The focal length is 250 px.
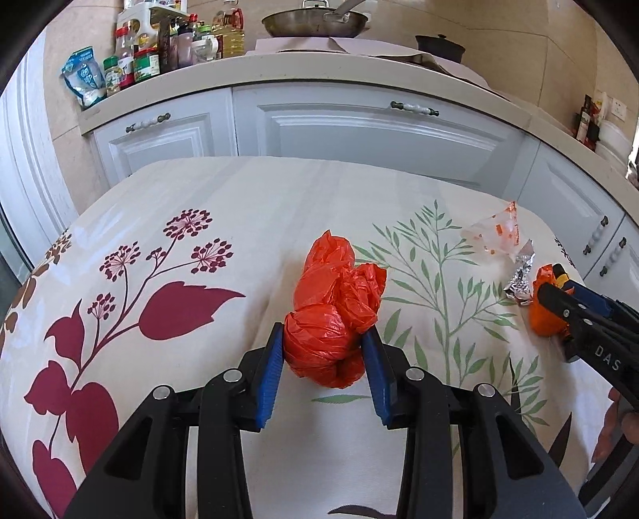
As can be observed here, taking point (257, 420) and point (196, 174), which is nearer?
point (257, 420)

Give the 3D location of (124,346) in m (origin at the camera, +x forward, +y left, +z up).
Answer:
(0.127, 0.143, -0.057)

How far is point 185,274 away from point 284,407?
0.426 ft

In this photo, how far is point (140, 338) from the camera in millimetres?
134

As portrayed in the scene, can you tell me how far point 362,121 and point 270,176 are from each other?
303 millimetres

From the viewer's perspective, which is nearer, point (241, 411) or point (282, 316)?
point (241, 411)

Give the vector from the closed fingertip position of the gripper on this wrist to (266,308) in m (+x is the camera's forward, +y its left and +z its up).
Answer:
(0.030, 0.037, 0.008)

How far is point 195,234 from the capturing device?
21.4 cm

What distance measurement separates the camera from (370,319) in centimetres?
10.7

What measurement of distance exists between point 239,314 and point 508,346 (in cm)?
20.1

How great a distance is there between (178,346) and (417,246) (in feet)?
0.69

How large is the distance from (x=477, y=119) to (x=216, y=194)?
629 mm

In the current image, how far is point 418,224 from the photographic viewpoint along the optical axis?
0.24 meters

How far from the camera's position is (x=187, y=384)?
11.8 centimetres

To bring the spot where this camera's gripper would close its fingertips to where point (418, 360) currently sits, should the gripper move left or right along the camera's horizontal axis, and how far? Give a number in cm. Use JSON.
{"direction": "right", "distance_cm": 6.0}

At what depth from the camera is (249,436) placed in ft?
0.34

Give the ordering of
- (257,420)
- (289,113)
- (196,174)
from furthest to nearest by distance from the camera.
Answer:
1. (289,113)
2. (196,174)
3. (257,420)

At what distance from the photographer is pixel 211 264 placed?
0.19 metres

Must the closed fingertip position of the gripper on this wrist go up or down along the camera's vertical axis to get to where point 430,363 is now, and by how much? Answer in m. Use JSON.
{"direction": "down", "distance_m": 0.025}

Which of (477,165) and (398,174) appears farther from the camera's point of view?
(477,165)

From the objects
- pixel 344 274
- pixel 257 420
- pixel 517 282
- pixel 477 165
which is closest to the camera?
pixel 257 420

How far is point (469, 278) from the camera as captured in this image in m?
0.19

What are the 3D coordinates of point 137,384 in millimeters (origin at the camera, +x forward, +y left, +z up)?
(111, 120, -75)

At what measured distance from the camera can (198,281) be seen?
6.84 inches

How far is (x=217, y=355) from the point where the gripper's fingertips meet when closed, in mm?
67

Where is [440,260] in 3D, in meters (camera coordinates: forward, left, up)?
(0.202, -0.105, 0.006)

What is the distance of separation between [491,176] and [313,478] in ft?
2.69
